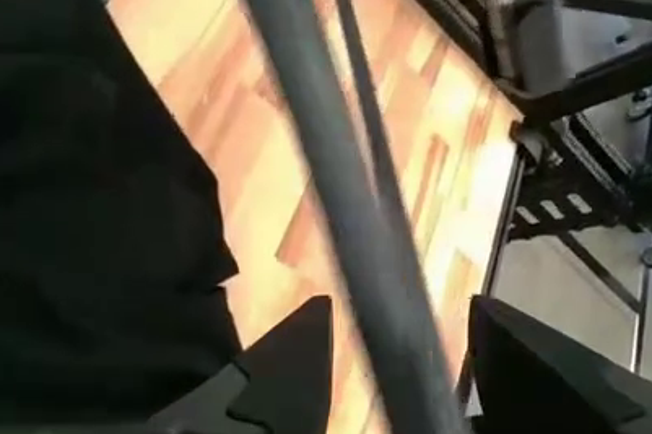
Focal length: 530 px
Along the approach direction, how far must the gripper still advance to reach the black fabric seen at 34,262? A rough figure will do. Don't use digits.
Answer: One hundred twenty-seven millimetres
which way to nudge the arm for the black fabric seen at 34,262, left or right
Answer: Left
